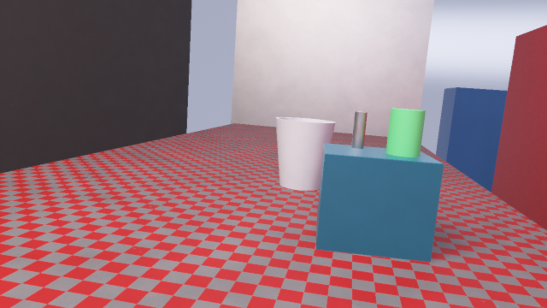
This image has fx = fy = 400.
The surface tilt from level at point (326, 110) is 90°.
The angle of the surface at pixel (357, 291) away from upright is 90°.
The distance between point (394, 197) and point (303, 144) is 19.1 centimeters.
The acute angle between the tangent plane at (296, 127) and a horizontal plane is 82°.
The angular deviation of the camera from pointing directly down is 81°.
